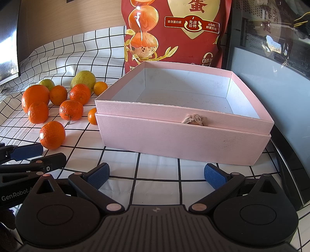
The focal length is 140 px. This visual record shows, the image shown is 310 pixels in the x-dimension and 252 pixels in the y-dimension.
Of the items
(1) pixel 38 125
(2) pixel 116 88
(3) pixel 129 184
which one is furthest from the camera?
(1) pixel 38 125

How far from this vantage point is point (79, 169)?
0.15m

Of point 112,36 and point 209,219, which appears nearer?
point 209,219

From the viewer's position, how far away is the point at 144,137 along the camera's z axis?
0.530 feet

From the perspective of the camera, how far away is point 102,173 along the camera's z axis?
114 millimetres

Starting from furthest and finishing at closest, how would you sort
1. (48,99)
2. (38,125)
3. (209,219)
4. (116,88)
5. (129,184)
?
(48,99), (38,125), (116,88), (129,184), (209,219)

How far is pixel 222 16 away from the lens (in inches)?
8.47

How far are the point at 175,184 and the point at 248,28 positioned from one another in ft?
1.34

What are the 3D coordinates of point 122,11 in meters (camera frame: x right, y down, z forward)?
(-0.086, -0.304, 0.268)

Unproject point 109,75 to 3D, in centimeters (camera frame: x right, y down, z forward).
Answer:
(-13.8, -15.9, 38.5)

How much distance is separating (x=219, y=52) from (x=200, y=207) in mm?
325

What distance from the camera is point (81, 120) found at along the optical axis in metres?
0.23

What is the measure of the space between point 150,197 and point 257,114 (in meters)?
0.16

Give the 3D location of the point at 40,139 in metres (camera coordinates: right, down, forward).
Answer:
(-0.168, 0.013, 0.158)

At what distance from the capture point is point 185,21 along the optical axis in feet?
0.77

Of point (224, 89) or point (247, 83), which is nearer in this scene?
point (247, 83)

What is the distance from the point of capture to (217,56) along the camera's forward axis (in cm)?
27.7

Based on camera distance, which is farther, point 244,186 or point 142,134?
point 142,134

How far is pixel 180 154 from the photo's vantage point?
166 millimetres

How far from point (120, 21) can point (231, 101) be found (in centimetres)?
38.3

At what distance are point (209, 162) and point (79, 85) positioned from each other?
272mm

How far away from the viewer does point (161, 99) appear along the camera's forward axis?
0.29 metres

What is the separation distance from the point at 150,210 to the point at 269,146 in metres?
0.23
